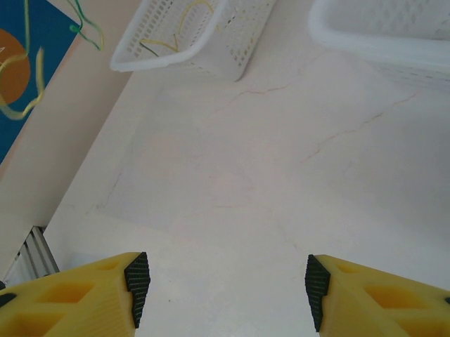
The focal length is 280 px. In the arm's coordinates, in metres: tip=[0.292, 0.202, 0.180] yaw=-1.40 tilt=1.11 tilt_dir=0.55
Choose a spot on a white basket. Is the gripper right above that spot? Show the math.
White basket: pixel (218, 41)
Spot straight below the gripper: (356, 299)
Gap right in the image ≈ -0.077 m
Gap up in the image ≈ 0.279 m
Image right, in the arm's axes = (cos(yaw), sin(yaw)) = (cos(-1.40), sin(-1.40)) = (0.170, -0.985)
Image up, in the arm's axes = (-sin(yaw), cos(yaw)) = (0.985, 0.170)
Move = gap right × image right + gap up × image up = -0.077 × (0.170, -0.985) + 0.279 × (0.985, 0.170) = (0.262, 0.123) m
Goal = tip + move = (0.292, 0.202) + (0.262, 0.123) = (0.554, 0.325) m
Distance to move = √(0.262² + 0.123²) = 0.289 m
Lined up (within 0.02 m)? 0.289 ≥ 0.02, so no
